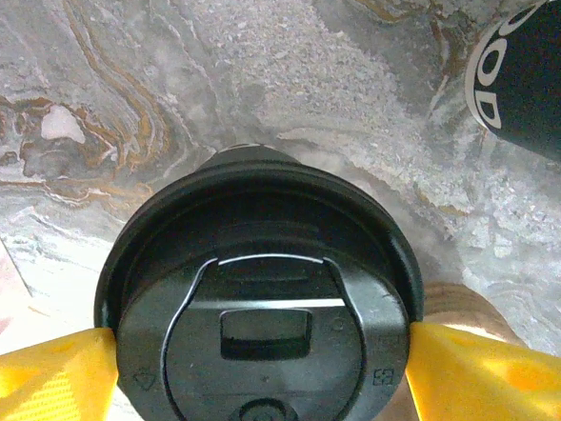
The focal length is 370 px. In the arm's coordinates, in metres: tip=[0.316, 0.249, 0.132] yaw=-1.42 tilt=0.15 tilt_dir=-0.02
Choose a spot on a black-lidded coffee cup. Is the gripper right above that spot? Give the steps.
Black-lidded coffee cup: pixel (260, 260)
Spot straight below the gripper: (261, 344)
Error right in the image ~ 0.000 m
Error up in the image ~ 0.025 m
Image right, in the arm's axes = (cos(yaw), sin(yaw)) = (cos(-1.42), sin(-1.42)) = (0.150, -0.989)
Image up, in the arm's axes = (-sin(yaw), cos(yaw)) = (0.989, 0.150)
Move = error right * image right + error up * image up = 0.000 * (0.150, -0.989) + 0.025 * (0.989, 0.150) = (0.025, 0.004) m
Goal = tip + move = (0.316, 0.249) + (0.025, 0.004) = (0.341, 0.253) m
Length of the move = sqrt(0.025**2 + 0.004**2) = 0.025 m
Lined up (within 0.02 m)? 0.025 >= 0.02, so no
